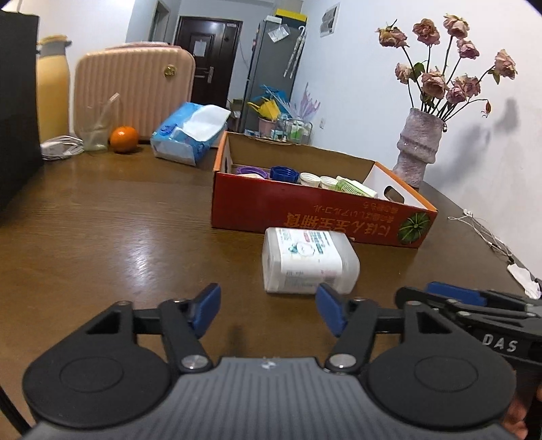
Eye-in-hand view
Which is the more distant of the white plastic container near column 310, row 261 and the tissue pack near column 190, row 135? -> The tissue pack
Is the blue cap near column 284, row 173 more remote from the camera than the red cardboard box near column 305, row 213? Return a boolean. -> True
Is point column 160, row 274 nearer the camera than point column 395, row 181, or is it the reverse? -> Point column 160, row 274
